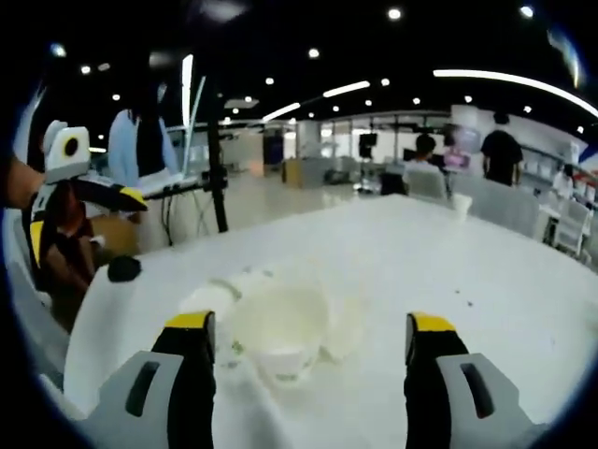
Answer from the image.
The point at (428, 241) is how far from the camera?
About 474mm.
How far is the point at (366, 248) from me, looking through this camera?
About 455mm.
From this vantage point, how far off is the point at (374, 315)?
About 256mm.
The point at (450, 129) further away than the point at (278, 229)? Reply YES or NO.
YES.
How much distance lies between the point at (300, 243) and the point at (278, 229), point to point?
About 109mm.
